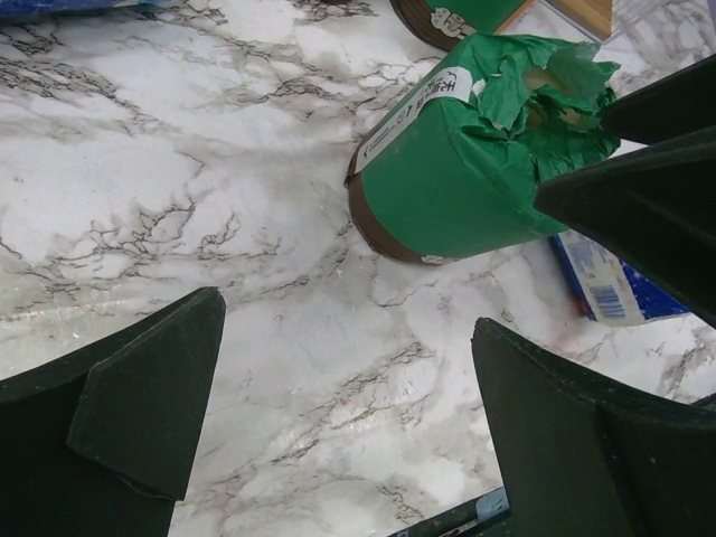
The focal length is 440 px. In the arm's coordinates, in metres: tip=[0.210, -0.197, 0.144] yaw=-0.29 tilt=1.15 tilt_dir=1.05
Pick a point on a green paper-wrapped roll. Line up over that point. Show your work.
Green paper-wrapped roll: pixel (500, 120)
Going straight down, the gripper lands at: (254, 347)
Offset right in the image ≈ 0.083 m
Offset up in the image ≈ 0.102 m
Image right, in the arm's axes = (cos(yaw), sin(yaw)) = (cos(-0.29), sin(-0.29)) = (0.958, -0.286)
Image up, in the arm's axes = (-sin(yaw), cos(yaw)) = (0.286, 0.958)
Move = offset right × image right + offset up × image up = 0.083 × (0.958, -0.286) + 0.102 × (0.286, 0.958) = (0.109, 0.074) m
Goal = tip + move = (0.210, -0.197) + (0.109, 0.074) = (0.319, -0.123) m
Length of the move = √(0.109² + 0.074²) = 0.132 m
Already lined up (within 0.02 m)? 0.132 ≥ 0.02, so no
